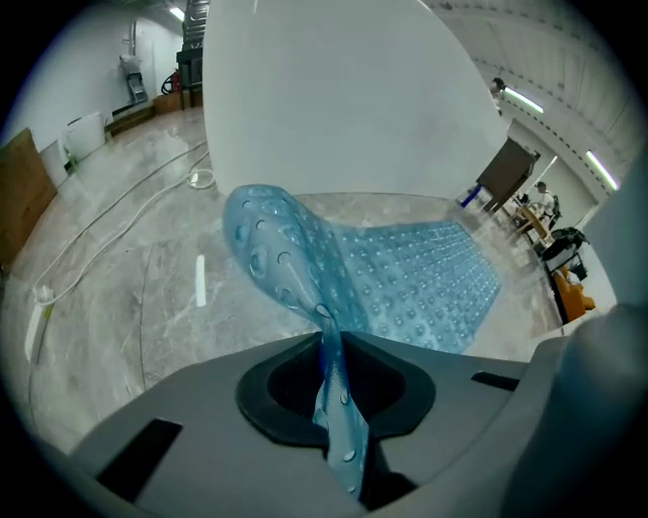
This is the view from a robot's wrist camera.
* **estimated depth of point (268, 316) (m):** 0.232
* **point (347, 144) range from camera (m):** 0.336
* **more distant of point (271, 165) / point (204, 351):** point (271, 165)
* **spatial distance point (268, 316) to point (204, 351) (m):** 0.119
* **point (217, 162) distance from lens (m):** 0.274
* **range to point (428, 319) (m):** 0.301
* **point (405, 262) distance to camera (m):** 0.375
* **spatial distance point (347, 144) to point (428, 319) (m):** 0.468
